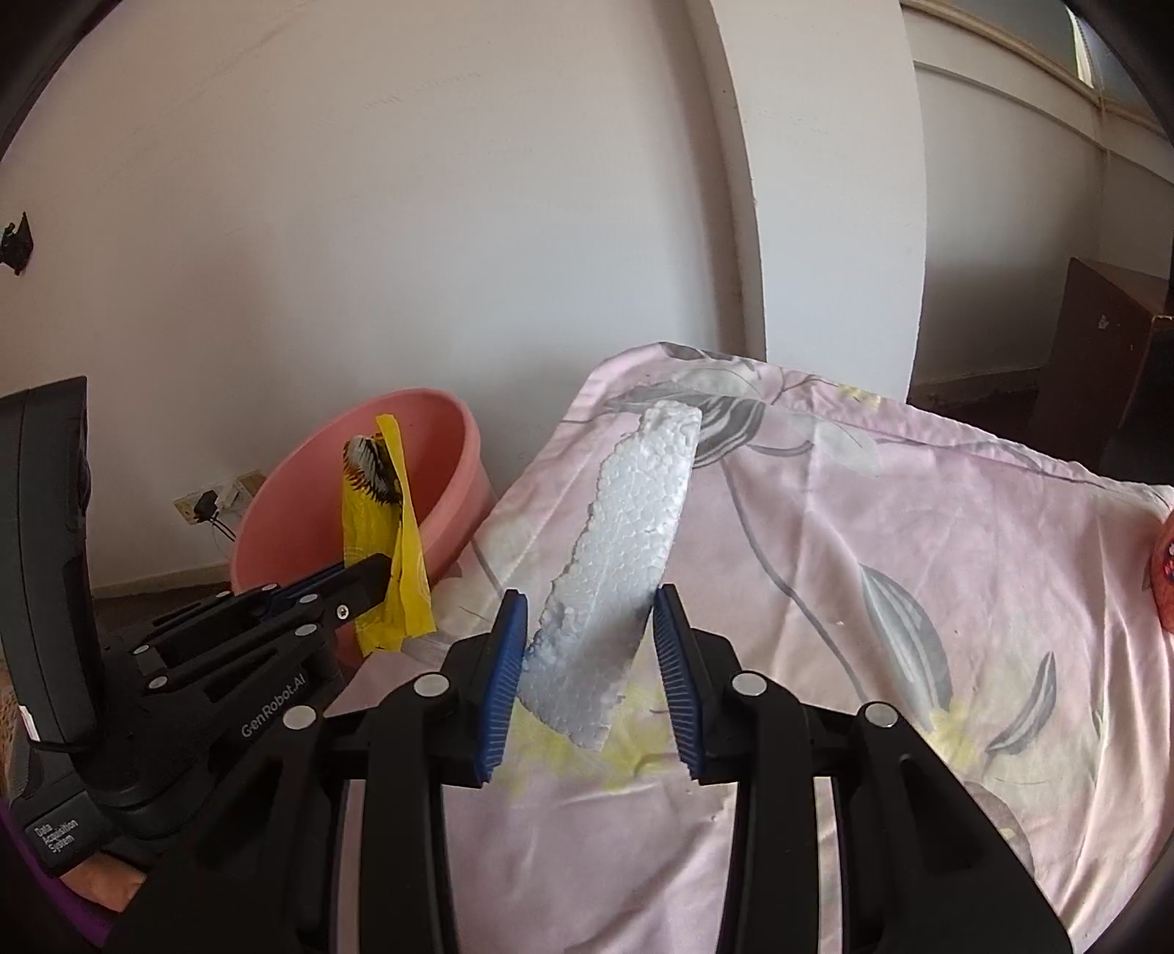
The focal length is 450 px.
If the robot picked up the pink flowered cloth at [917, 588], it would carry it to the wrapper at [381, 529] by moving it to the left in the frame.
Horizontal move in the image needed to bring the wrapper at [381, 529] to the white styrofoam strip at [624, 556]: right.
